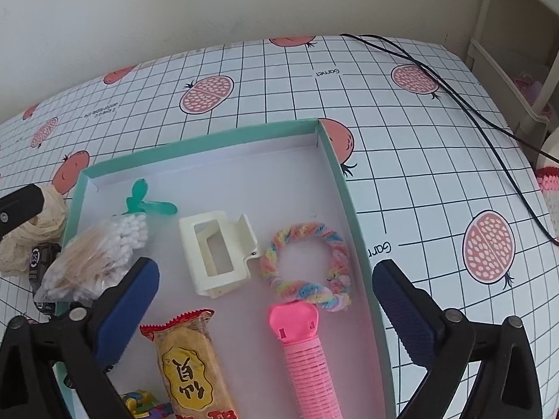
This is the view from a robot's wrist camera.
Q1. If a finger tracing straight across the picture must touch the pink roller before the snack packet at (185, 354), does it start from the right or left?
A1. right

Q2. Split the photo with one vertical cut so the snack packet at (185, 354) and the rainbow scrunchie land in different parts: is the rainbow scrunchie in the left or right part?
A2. right

